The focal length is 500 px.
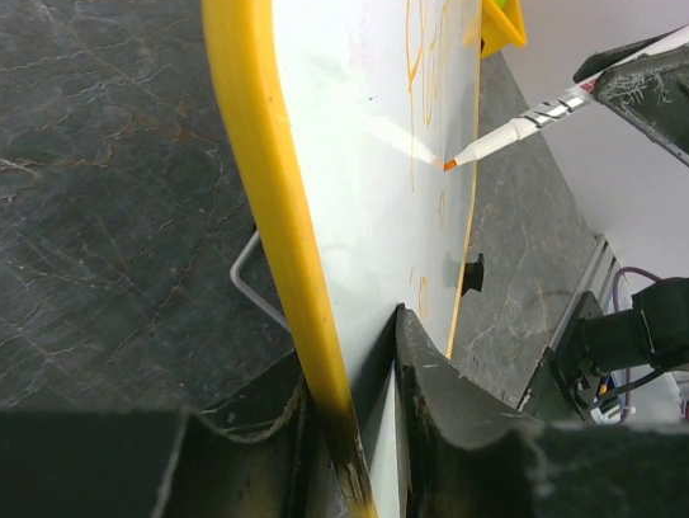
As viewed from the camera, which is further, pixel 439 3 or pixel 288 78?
pixel 439 3

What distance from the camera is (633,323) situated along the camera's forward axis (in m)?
0.508

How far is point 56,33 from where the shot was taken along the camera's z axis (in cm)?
24.3

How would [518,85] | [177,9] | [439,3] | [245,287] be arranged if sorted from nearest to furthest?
[439,3]
[245,287]
[177,9]
[518,85]

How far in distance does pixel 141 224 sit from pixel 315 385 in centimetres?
18.2

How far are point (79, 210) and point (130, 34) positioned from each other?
0.366 feet

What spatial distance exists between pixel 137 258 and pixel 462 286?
0.817 feet

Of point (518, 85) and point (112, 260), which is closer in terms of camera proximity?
point (112, 260)

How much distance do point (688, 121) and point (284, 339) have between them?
0.222 meters

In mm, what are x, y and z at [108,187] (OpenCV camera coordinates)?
(-110, -33, 236)

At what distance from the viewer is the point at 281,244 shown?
0.223 feet

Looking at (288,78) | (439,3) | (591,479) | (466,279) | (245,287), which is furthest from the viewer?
(466,279)

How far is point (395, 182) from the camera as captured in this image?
0.422 feet

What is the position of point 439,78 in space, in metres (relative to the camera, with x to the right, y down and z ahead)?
(0.037, -0.070, 0.191)

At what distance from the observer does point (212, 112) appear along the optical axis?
29.6 cm

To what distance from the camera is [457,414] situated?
81 mm

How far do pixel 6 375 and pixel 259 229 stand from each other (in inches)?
6.63

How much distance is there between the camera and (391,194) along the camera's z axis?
0.124 meters

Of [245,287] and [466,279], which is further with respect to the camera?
[466,279]

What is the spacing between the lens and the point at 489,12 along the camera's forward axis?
579mm

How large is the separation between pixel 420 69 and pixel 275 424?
11.7 cm

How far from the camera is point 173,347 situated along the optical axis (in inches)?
9.11

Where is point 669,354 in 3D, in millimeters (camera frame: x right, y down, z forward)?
(325, 96, 478)
